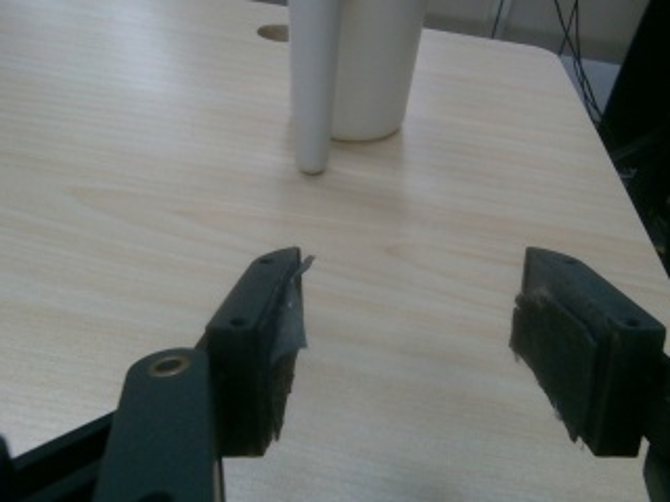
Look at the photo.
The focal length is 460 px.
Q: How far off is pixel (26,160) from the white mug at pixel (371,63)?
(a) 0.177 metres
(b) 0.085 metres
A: (a) 0.177 metres
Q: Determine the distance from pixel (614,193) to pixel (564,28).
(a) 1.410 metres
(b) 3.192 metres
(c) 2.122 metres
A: (a) 1.410 metres
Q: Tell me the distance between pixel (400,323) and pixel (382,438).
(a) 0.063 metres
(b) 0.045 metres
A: (b) 0.045 metres
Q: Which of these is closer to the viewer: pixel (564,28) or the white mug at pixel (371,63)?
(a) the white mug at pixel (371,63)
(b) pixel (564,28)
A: (a) the white mug at pixel (371,63)
